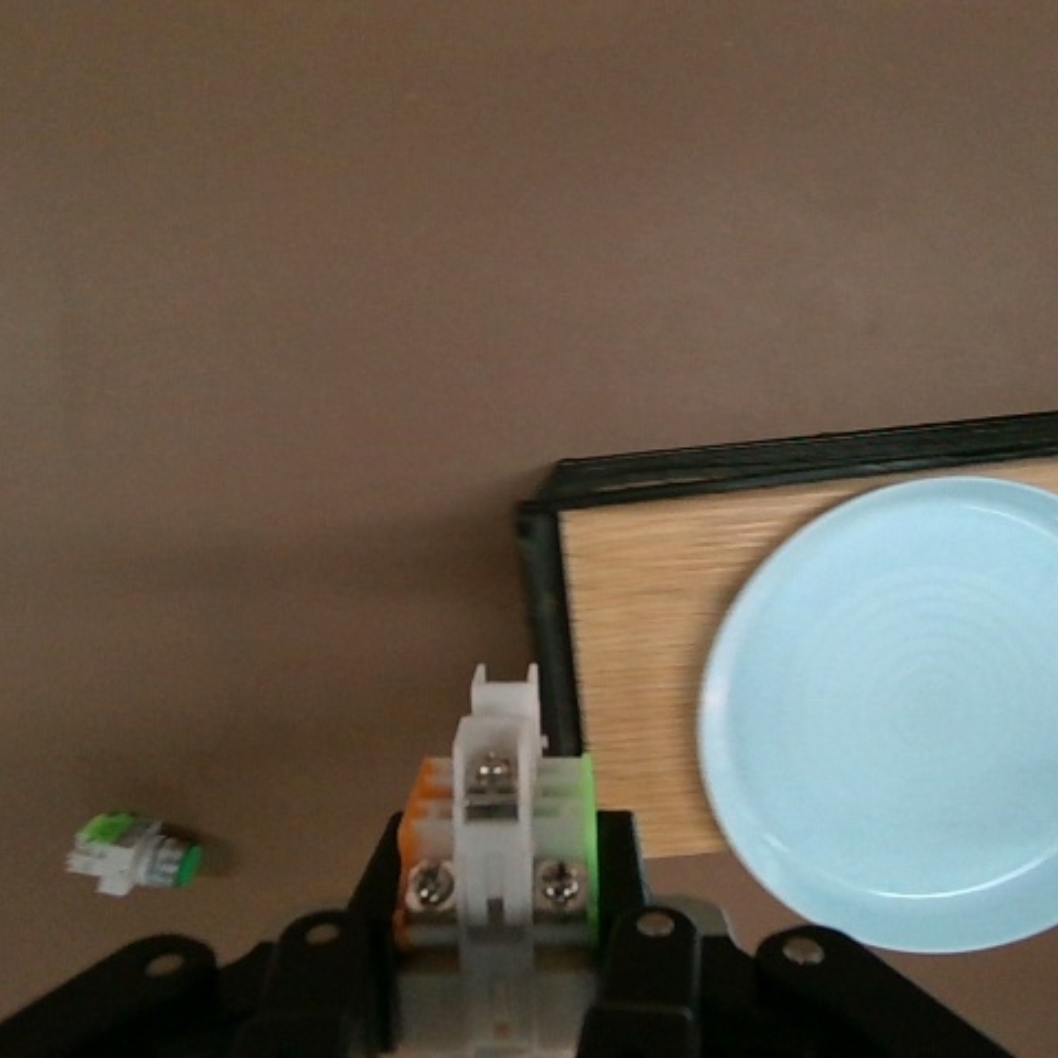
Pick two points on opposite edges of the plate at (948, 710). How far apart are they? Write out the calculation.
Actual size ≈ 18.1 cm
Edges: (948, 479), (948, 951)
Apparent size = 951 − 479 = 472 px
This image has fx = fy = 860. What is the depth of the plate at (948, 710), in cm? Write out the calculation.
Depth = focal length × actual size ÷ apparent size = 860 × 18.1 ÷ 472 = 33.0 cm
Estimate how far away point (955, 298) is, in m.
0.469
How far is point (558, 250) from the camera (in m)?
0.467
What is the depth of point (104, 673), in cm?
50.7
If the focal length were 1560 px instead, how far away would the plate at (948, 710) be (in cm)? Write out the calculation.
Depth = focal length × actual size ÷ apparent size = 1560 × 18.1 ÷ 472 = 59.8 cm
